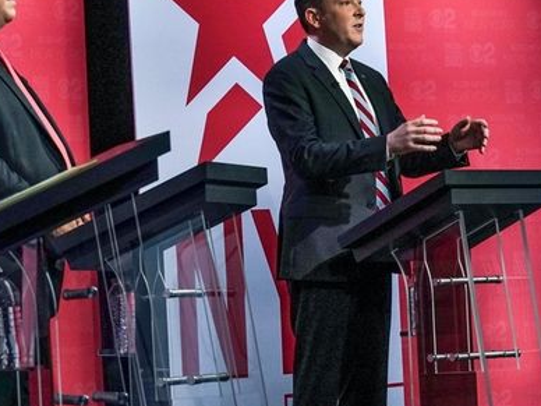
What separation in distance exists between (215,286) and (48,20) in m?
4.42

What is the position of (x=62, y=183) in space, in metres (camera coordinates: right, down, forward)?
(-0.35, -0.03, 4.56)

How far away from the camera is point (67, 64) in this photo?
1023cm

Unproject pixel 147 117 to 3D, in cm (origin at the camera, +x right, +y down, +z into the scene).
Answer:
(-46, -31, 1014)

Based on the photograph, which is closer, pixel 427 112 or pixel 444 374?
pixel 444 374

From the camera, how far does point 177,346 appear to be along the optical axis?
5.55m

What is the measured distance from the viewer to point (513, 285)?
6.33 metres

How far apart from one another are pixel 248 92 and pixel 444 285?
4.22 meters

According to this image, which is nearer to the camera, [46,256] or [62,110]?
[46,256]

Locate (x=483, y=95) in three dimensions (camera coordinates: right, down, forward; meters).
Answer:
(0.88, -0.45, 11.36)

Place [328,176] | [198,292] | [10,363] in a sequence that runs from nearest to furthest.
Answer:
[10,363] < [198,292] < [328,176]

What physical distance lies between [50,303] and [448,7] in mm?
6776

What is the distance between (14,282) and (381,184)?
3693 mm

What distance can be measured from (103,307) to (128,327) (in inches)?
4.7

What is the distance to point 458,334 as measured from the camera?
633 centimetres

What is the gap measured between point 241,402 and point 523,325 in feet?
2.53

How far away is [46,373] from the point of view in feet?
15.5

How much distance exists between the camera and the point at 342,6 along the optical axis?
862 centimetres

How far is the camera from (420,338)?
6.57 meters

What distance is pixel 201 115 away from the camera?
10.4 meters

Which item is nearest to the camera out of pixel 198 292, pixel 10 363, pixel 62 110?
pixel 10 363

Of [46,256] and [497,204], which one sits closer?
[46,256]

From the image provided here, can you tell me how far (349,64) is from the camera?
8672 millimetres
